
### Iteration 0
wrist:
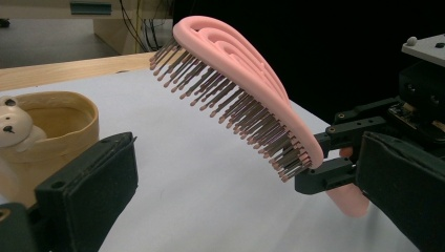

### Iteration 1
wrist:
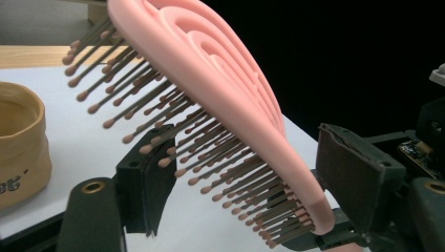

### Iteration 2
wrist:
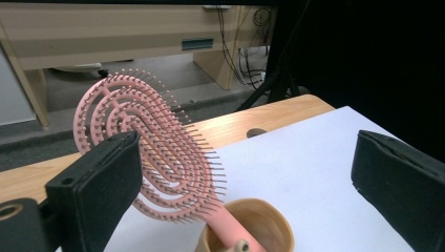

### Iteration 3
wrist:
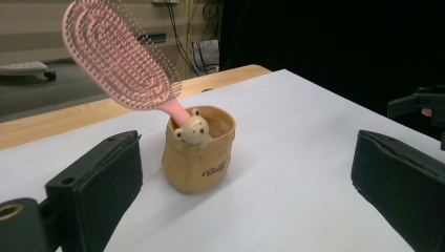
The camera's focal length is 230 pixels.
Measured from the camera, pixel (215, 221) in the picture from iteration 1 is 238 mm away.
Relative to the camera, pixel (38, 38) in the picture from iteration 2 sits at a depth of 1001 mm.
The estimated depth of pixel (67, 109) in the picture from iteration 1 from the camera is 275 mm.
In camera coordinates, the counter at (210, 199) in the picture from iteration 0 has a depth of 258 mm.
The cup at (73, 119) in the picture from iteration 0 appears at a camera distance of 226 mm.
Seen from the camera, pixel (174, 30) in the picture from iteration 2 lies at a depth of 1297 mm.
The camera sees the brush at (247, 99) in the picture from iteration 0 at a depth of 109 mm.
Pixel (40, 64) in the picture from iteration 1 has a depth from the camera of 344 mm.
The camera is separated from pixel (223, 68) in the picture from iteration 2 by 1703 mm.
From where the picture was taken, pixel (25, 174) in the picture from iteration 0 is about 176 mm away.
